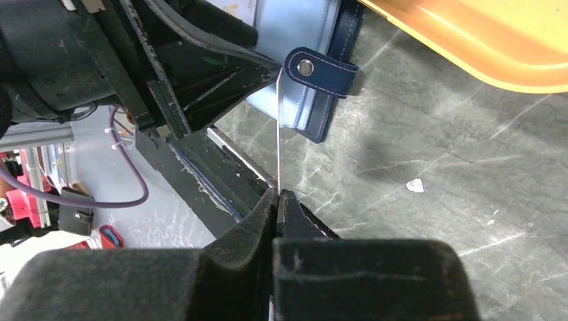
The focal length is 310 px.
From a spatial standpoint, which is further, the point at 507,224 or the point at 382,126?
the point at 382,126

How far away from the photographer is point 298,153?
0.808 feet

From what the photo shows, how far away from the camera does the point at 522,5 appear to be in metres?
0.131

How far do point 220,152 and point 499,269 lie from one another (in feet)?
0.822

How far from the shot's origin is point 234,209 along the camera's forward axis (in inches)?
12.64

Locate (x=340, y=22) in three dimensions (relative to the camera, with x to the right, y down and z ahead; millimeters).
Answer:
(35, -86, 188)

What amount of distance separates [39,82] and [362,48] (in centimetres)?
17.5

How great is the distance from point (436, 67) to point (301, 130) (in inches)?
3.93

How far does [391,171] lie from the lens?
0.637 ft

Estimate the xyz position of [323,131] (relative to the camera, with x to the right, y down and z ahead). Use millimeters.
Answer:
(29, -21, 220)

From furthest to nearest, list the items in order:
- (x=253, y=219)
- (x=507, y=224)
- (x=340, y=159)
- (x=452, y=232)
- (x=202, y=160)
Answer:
(x=202, y=160), (x=340, y=159), (x=452, y=232), (x=507, y=224), (x=253, y=219)

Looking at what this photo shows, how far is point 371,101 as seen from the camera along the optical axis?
193mm

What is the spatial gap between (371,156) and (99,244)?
66.4 cm

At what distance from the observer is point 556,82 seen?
10.7 centimetres

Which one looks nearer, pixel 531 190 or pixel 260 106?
pixel 531 190

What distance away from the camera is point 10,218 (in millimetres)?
1200

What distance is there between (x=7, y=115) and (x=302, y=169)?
0.180 meters

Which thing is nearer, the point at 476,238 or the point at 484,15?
the point at 484,15

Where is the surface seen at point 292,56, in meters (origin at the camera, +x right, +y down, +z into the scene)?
(0.005, -0.062, 0.181)

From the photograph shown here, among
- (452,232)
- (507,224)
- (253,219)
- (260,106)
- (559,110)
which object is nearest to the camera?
(253,219)

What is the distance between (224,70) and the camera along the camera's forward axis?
19.0 centimetres

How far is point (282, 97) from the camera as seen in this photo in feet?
0.742

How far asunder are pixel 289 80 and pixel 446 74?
0.335ft
